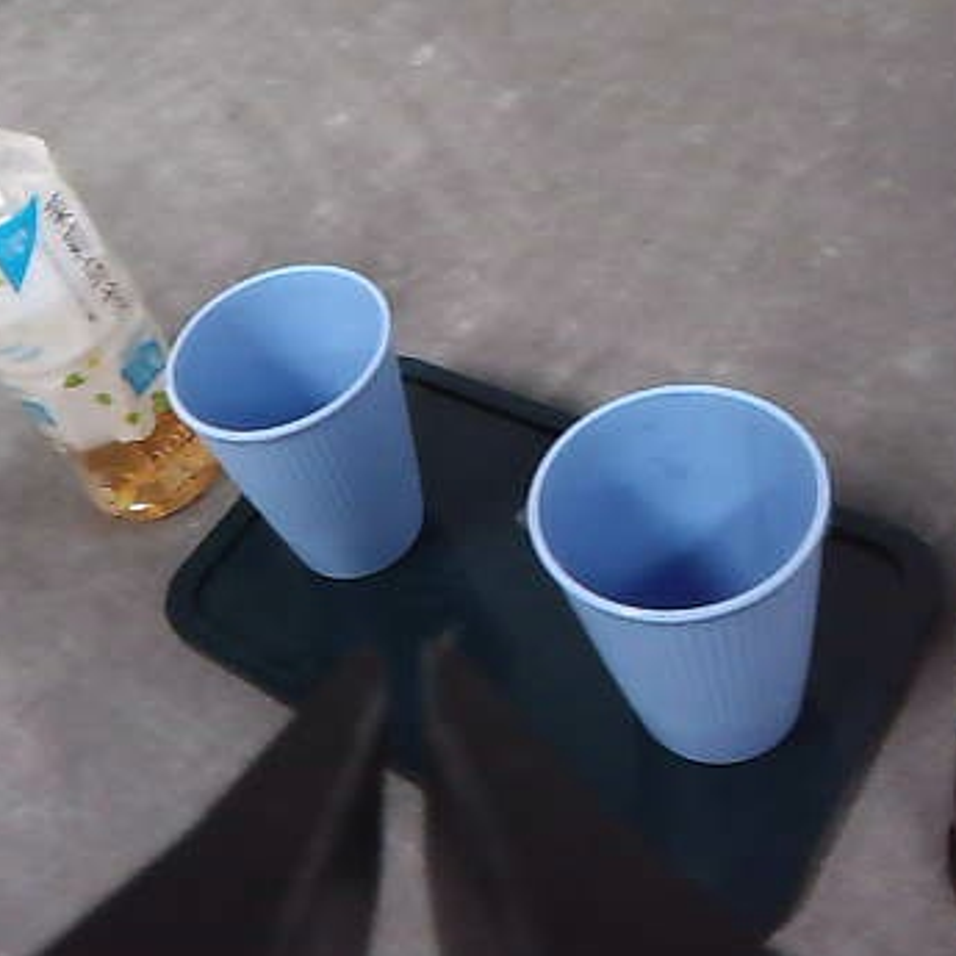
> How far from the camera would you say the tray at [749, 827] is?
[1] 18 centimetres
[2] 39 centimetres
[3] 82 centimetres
2
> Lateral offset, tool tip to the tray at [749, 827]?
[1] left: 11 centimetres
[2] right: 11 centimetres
2
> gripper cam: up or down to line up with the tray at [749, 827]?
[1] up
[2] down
2
